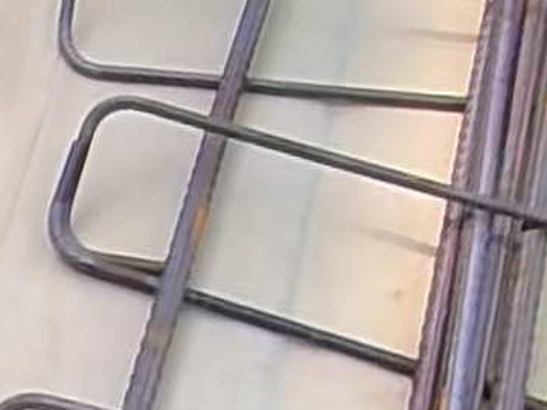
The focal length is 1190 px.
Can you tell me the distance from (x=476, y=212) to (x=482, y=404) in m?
0.09

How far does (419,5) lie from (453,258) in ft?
0.54

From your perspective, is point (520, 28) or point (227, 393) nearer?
point (227, 393)

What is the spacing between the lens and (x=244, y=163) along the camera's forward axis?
0.56 m

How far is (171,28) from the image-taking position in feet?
2.08

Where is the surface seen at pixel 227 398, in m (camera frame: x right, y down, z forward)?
(-0.020, 0.083, 0.511)

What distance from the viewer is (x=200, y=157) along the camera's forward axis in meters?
0.56

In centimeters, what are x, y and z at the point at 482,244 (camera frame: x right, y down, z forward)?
(9.0, 1.7, 52.6)

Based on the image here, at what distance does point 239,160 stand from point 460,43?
154 mm

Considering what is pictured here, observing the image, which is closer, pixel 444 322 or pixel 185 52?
pixel 444 322

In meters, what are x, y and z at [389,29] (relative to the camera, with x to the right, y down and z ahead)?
(0.061, -0.093, 0.638)

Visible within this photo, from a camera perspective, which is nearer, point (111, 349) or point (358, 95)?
point (111, 349)

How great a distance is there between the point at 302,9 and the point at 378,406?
22.8cm

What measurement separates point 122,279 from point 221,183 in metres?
0.07

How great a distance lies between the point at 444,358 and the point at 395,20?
8.46 inches

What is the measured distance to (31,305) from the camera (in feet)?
1.78

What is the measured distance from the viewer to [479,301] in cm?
51.1

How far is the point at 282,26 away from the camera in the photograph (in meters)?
0.63

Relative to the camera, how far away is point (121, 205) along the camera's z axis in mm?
552

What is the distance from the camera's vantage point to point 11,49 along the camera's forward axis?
0.64m

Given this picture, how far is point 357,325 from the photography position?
53.0 cm
